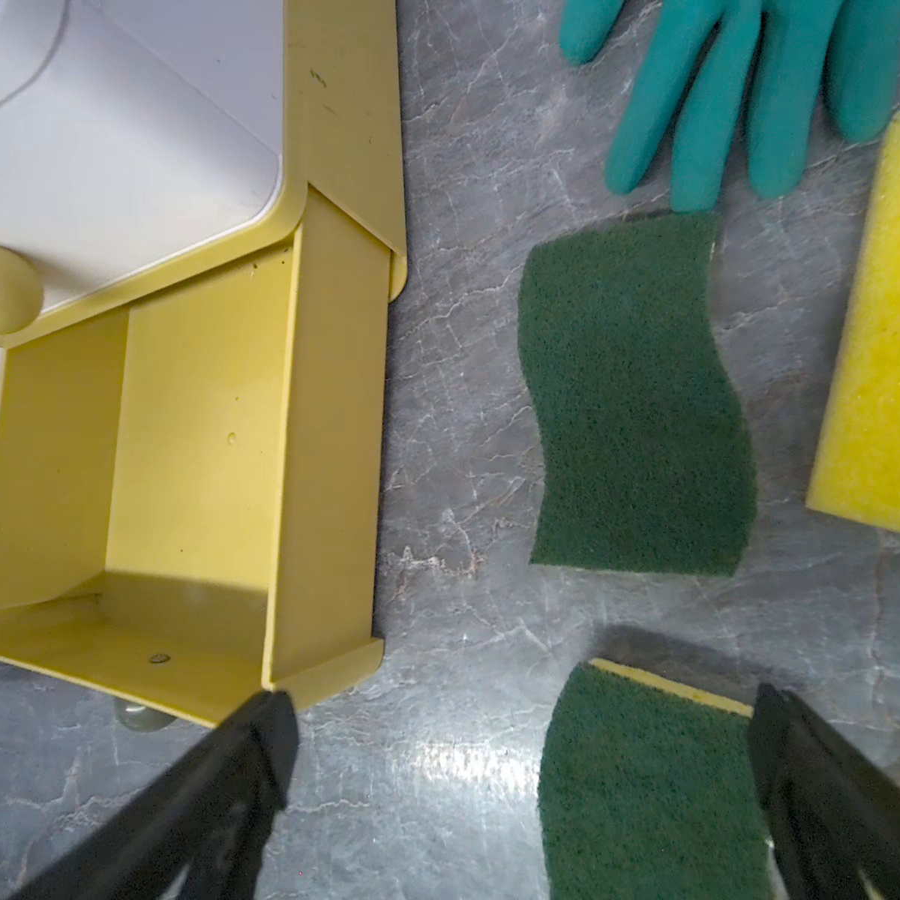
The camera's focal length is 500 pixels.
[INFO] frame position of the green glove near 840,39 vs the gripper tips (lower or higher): Higher.
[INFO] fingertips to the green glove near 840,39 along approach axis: 0.137 m.
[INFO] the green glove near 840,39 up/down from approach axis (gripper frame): Up by 0.123 m.
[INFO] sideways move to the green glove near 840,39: Right by 0.103 m.
